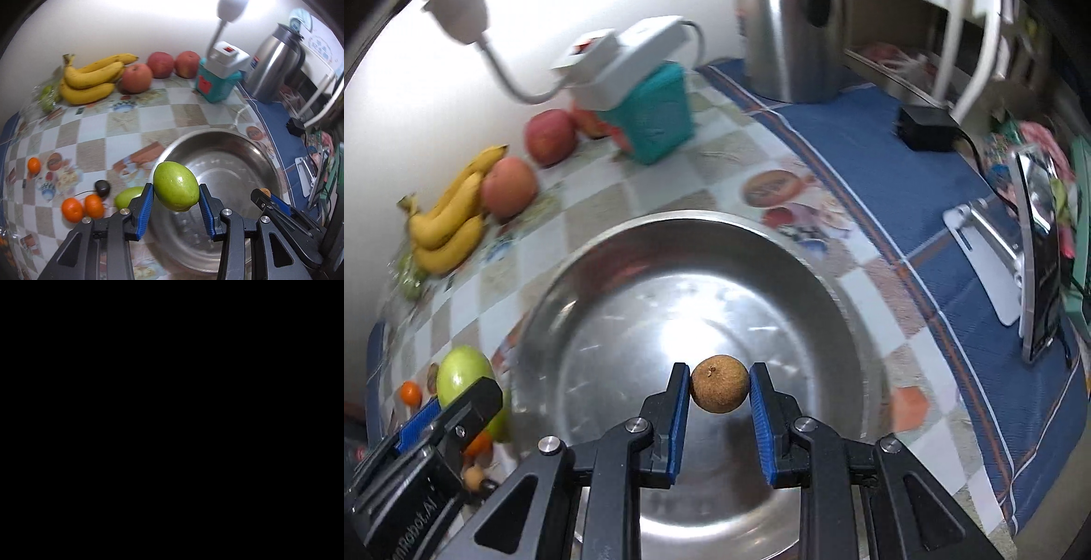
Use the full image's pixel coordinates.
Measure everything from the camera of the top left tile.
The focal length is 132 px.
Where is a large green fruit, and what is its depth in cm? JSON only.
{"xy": [175, 191], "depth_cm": 10.1}
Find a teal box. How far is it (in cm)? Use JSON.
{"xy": [217, 85], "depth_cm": 23.9}
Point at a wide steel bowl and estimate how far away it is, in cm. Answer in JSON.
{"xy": [228, 159], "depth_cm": 22.6}
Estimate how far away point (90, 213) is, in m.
0.14
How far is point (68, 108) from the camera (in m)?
0.25
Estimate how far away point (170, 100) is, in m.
0.27
